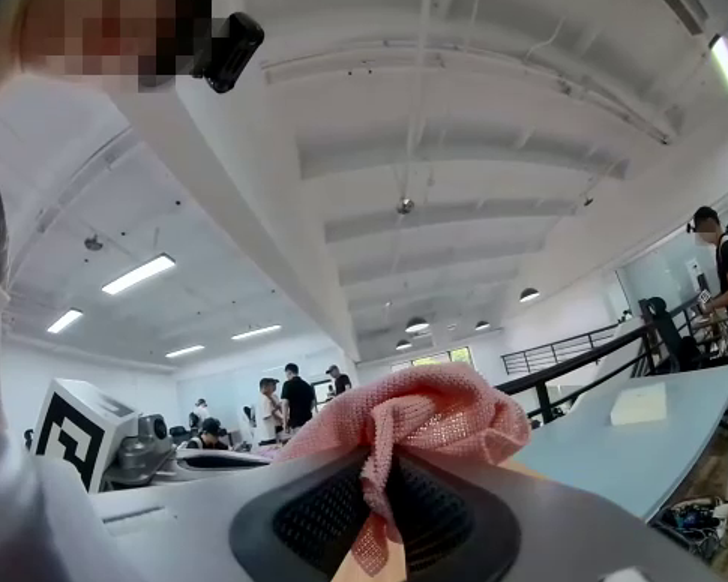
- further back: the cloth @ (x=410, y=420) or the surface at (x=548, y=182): surface at (x=548, y=182)
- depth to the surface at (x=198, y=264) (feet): 12.3
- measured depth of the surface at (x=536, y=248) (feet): 18.1
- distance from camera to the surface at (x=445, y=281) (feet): 21.6
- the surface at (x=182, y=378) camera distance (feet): 18.0
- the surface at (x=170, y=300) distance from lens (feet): 14.2
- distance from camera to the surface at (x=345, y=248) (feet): 15.3
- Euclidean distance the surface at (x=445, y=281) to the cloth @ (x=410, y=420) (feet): 22.7
